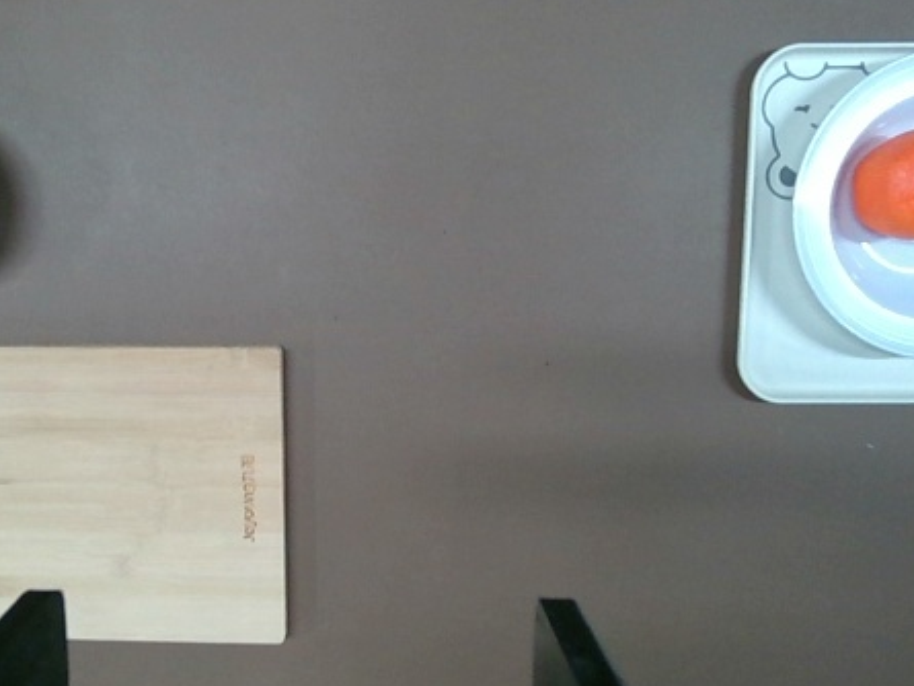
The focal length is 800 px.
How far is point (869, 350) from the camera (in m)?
0.607
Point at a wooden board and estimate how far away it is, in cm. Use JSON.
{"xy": [120, 471], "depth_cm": 62.3}
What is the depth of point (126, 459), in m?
0.622
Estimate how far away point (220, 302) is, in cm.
62.0
